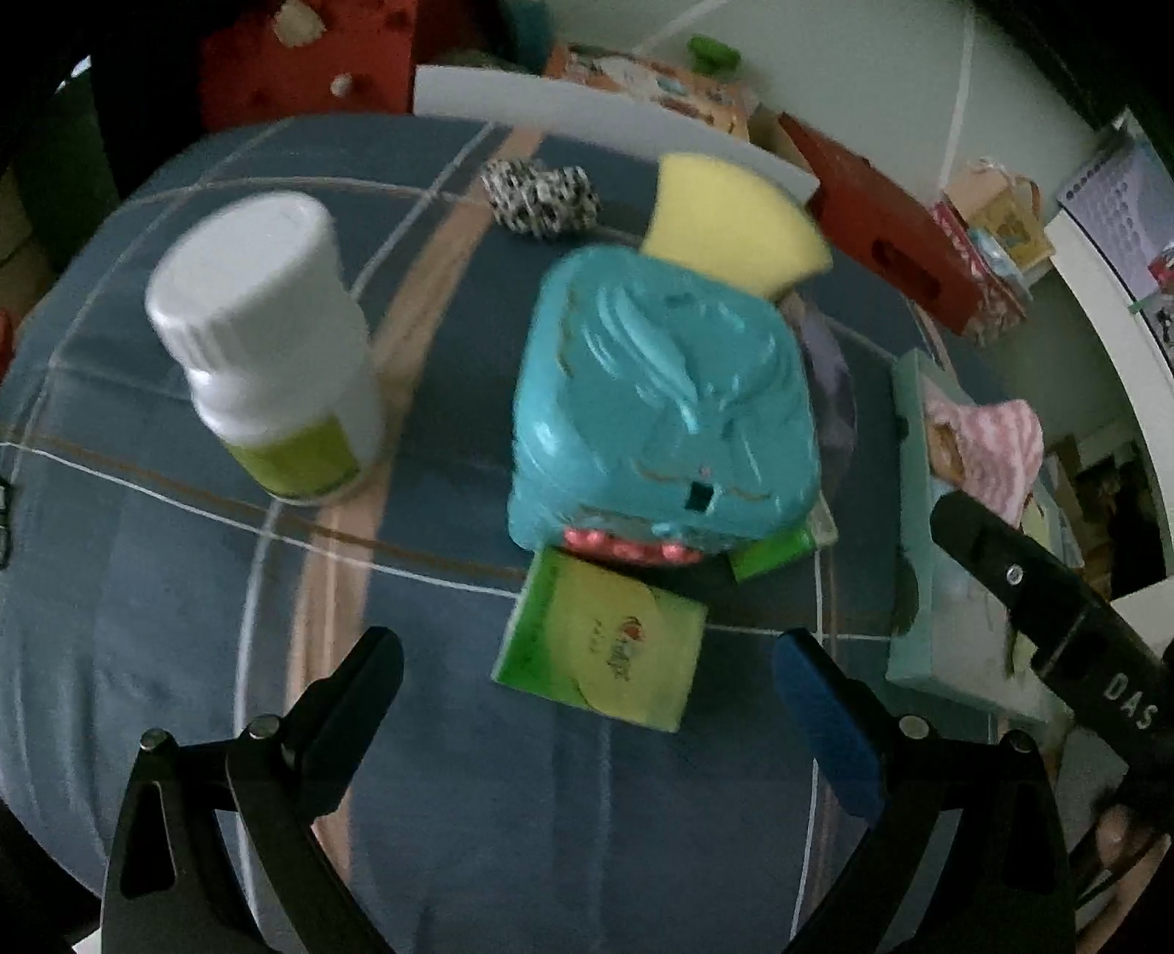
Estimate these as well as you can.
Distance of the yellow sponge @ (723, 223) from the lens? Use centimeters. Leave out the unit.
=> 13.6
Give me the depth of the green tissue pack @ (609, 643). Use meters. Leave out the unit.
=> 0.138
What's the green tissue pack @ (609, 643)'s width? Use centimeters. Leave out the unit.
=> 4.5
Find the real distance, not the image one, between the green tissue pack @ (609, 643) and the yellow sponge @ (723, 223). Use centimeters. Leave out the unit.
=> 15.3
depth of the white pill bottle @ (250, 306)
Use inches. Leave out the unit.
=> 2.6
